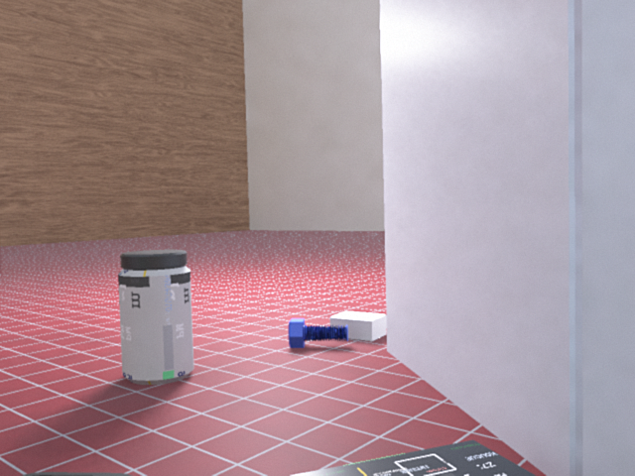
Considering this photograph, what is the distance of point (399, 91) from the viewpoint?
58.7 cm

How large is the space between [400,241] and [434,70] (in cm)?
17.7

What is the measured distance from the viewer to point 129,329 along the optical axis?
0.54 meters

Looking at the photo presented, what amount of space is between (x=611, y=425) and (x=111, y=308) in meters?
0.83

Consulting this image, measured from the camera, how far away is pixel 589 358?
32.3cm

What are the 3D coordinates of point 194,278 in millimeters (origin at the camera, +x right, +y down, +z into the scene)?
(-295, 96, 1400)

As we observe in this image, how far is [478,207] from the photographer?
1.403 feet

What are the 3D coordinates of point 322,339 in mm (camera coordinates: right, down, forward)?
(6, 118, 680)

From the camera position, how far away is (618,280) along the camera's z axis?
324mm

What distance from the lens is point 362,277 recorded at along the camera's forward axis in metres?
1.34

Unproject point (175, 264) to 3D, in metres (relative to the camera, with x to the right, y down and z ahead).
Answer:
(-0.135, 0.025, 0.550)

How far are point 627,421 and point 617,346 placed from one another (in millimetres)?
43

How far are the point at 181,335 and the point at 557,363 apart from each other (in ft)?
1.12

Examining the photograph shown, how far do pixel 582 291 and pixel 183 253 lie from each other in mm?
364

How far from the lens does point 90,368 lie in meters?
0.61

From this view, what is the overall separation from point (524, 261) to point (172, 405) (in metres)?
0.30

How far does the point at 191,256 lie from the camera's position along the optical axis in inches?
81.26

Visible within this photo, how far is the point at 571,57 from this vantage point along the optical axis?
31.9 cm
